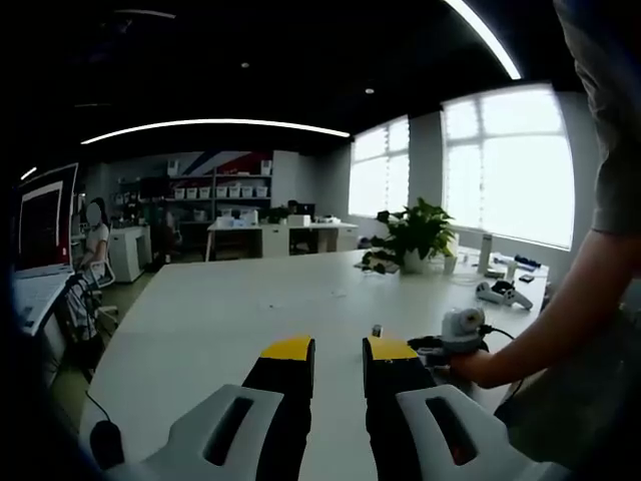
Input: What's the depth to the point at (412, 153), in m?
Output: Around 2.94 metres.
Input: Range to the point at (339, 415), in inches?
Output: I'd say 9 inches.
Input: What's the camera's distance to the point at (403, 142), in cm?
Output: Approximately 317 centimetres.
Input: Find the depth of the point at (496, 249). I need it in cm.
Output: Somewhere near 192 centimetres.
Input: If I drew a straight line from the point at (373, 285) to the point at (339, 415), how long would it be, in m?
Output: Approximately 0.59 metres.
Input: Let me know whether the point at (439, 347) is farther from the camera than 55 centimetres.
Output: No
